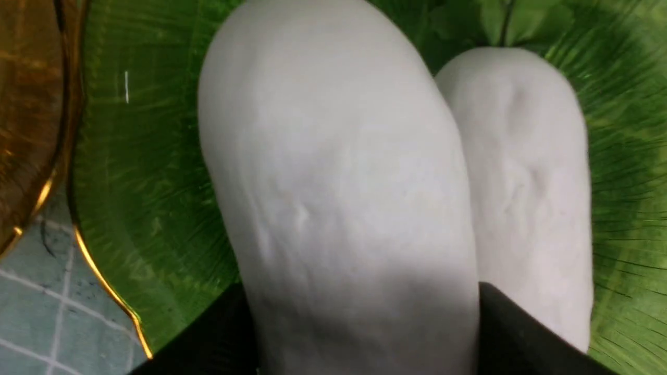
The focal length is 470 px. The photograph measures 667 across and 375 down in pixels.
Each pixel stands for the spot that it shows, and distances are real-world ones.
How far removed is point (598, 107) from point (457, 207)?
0.367 feet

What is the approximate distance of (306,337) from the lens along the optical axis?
93 mm

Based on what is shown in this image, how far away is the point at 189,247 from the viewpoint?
0.22 meters

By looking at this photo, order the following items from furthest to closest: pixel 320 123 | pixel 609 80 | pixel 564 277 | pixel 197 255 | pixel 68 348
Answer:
pixel 68 348, pixel 197 255, pixel 609 80, pixel 564 277, pixel 320 123

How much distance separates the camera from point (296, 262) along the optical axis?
0.295ft

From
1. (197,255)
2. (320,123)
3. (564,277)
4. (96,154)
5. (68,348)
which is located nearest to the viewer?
(320,123)

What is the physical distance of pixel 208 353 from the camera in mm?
85

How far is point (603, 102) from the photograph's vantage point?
0.17 metres

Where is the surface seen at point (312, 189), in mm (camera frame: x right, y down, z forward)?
(-6, -1, 86)

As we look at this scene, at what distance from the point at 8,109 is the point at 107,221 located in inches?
4.29

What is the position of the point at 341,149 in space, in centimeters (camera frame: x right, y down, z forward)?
(0.0, -0.8, 8.5)

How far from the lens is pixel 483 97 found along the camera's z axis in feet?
0.45

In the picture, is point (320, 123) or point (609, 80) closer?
point (320, 123)

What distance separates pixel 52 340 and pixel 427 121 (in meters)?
0.26

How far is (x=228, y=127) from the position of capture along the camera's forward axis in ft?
0.29

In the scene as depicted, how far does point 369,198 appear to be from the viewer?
0.09m

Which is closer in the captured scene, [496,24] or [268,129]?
[268,129]

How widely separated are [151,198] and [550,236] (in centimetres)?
16.3

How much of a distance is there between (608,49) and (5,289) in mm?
317

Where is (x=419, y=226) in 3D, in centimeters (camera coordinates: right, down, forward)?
(1.4, 0.6, 8.8)

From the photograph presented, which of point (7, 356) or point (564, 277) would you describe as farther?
point (7, 356)

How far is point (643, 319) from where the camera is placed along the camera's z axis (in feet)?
0.54

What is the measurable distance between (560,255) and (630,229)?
0.200 feet
